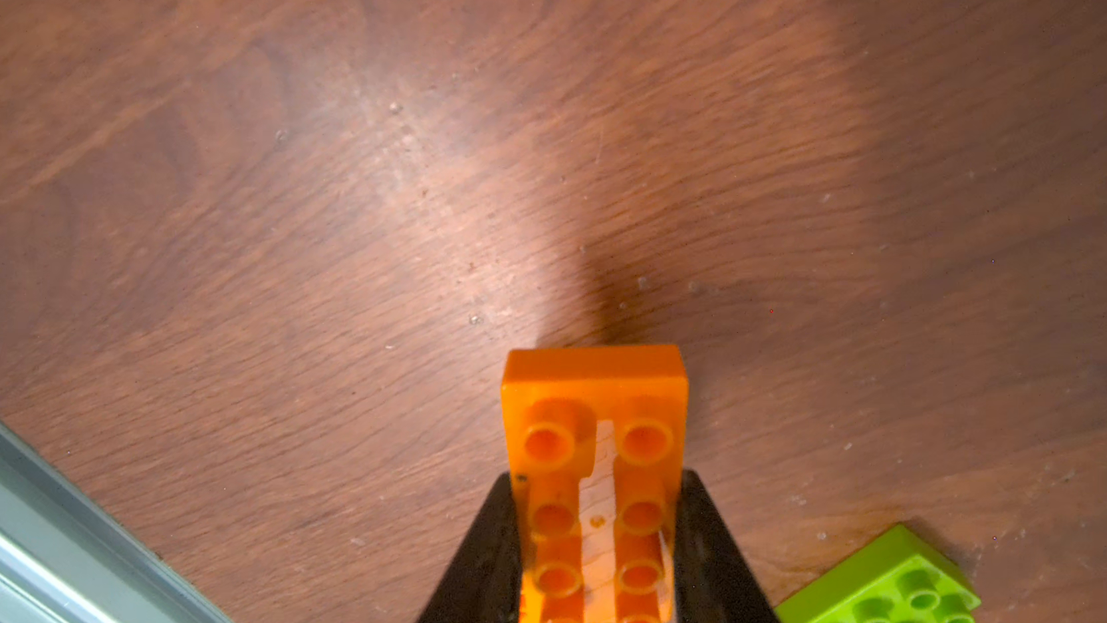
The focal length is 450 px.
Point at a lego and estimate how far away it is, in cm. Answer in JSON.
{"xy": [591, 404], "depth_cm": 7.8}
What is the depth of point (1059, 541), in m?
0.141
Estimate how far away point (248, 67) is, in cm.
9.3
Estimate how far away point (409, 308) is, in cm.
11.3
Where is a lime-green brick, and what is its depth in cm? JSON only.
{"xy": [897, 592], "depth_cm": 13.5}
